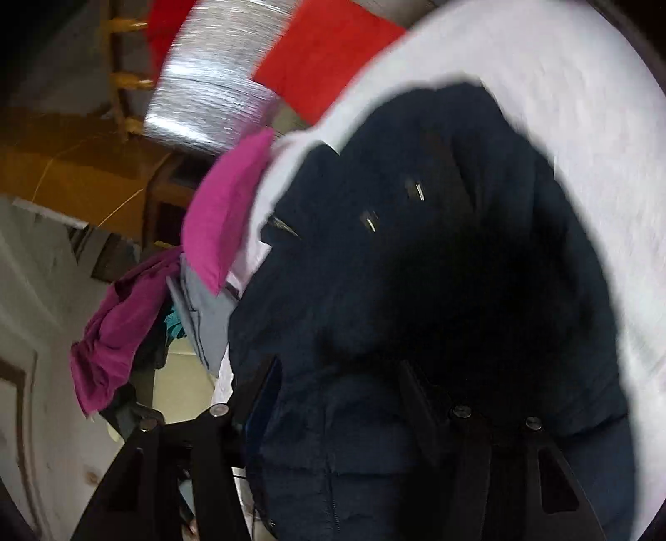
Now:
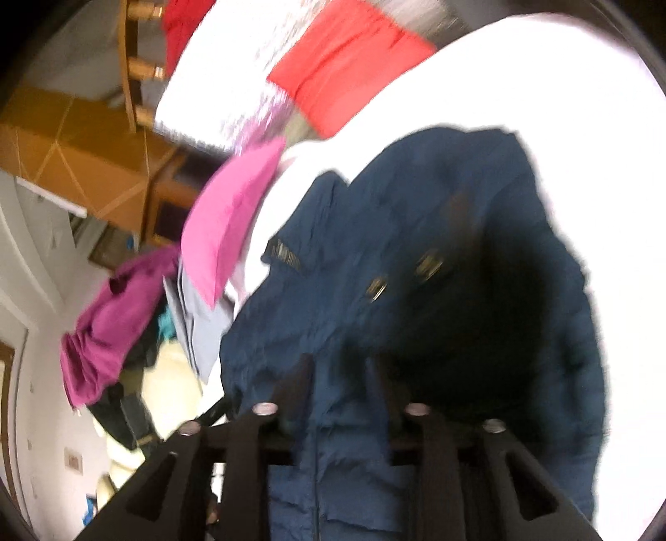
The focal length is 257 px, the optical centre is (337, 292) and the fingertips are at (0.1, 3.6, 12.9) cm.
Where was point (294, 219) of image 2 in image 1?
[288, 194]
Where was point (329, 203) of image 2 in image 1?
[318, 174]
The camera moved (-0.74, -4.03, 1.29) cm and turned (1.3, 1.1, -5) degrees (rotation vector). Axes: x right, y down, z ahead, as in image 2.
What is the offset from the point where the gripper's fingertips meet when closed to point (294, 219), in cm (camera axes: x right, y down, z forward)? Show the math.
In image 1: (288, 194)
Lens distortion: too large to triangulate
Depth by eye ~ 33.0 cm
Right of the camera ~ -5.7 cm
Down from the camera ~ -9.7 cm
Offset = (right, down, depth) - fingertips = (-5.7, -9.7, 33.0) - (0.1, 3.6, 12.9) = (-5.8, -13.3, 20.1) cm
If I closed now, would that point be between the fingertips? no
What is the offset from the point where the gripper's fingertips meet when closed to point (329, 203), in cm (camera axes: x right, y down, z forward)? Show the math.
In image 1: (318, 174)
Lens distortion: too large to triangulate
Depth by eye ~ 30.3 cm
Right of the camera ~ -1.0 cm
Down from the camera ~ -11.0 cm
Offset = (right, down, depth) - fingertips = (-1.0, -11.0, 30.3) - (0.1, 3.6, 12.9) = (-1.1, -14.6, 17.4) cm
If I closed now, would that point be between the fingertips? no
